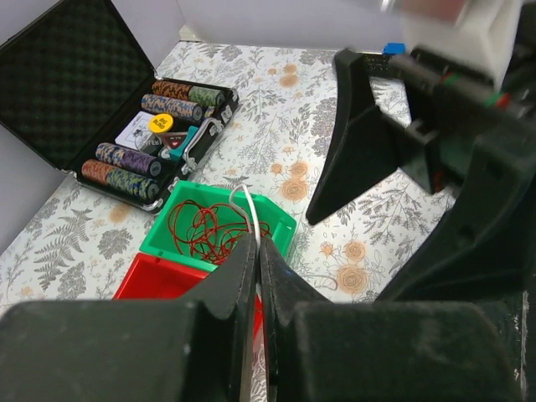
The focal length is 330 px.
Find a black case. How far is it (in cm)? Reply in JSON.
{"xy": [77, 74], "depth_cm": 59.7}
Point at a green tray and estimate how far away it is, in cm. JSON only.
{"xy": [159, 244], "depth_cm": 45.1}
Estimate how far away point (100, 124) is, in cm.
65.7
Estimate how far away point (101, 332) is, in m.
0.032
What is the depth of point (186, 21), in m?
0.897
